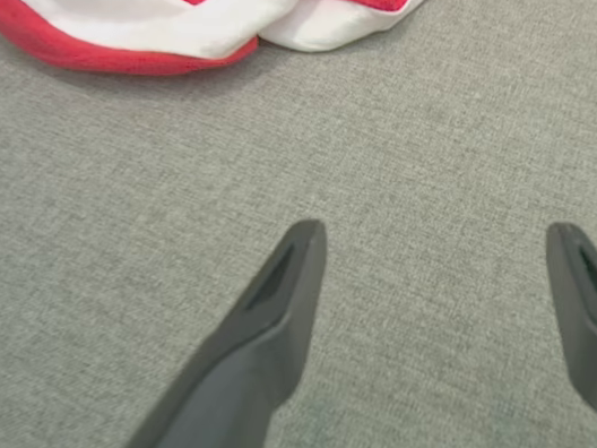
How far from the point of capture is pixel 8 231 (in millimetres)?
179

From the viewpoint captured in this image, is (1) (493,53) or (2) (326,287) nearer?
(2) (326,287)

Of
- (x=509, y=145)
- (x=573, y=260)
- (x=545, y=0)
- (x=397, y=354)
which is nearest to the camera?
(x=573, y=260)

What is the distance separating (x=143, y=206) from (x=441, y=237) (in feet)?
0.29

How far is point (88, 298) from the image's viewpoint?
0.17 meters

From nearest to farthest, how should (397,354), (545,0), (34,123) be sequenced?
1. (397,354)
2. (34,123)
3. (545,0)

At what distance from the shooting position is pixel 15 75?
216 millimetres

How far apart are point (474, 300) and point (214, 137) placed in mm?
99

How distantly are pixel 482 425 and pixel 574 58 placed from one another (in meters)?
0.15

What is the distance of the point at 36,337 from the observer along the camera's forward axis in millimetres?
163

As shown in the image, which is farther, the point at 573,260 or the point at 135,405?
the point at 135,405

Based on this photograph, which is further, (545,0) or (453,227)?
(545,0)

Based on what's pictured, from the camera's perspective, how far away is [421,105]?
0.19 meters

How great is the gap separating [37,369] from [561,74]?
196 millimetres

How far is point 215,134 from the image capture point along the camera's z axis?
7.49 inches

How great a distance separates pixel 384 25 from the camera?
208 mm

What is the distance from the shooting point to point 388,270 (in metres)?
0.16

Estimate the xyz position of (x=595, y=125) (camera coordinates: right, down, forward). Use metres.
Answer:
(0.106, -0.036, 0.182)

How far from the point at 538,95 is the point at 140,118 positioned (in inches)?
5.51

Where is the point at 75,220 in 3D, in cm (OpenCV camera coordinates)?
(-6.4, -0.1, 17.9)

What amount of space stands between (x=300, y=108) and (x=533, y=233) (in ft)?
0.29

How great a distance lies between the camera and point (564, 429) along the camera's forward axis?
0.13 metres

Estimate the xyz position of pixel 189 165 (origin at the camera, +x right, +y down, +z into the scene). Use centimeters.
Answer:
(-3.3, -1.9, 18.4)
